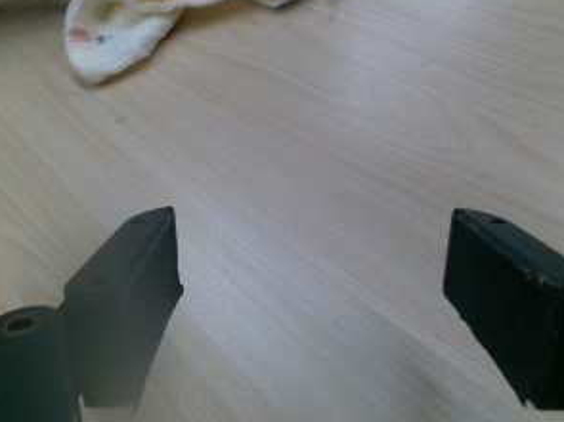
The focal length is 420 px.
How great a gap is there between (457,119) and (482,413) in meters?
0.124

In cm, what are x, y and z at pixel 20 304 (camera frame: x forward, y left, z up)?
(15.3, 9.8, -3.5)

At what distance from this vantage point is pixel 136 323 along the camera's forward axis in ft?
0.231

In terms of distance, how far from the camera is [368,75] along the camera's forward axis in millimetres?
216

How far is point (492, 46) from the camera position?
22.0 cm

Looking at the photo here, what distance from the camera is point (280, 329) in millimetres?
138

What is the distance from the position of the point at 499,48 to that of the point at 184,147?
0.563 feet

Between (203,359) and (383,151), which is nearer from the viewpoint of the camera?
(203,359)

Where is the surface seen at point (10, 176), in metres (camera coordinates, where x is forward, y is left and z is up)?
(0.197, 0.131, 0.017)

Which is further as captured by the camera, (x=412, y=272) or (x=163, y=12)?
(x=163, y=12)

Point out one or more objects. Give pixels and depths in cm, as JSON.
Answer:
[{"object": "cloth", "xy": [159, 10], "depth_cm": 26.8}]

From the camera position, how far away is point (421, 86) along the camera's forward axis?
206 millimetres

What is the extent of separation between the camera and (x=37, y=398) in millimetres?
49

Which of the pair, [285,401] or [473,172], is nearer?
[285,401]

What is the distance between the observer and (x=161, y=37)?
26.0 centimetres

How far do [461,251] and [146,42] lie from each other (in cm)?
23.1

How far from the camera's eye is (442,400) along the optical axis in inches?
4.75

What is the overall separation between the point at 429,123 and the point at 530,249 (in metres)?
0.124
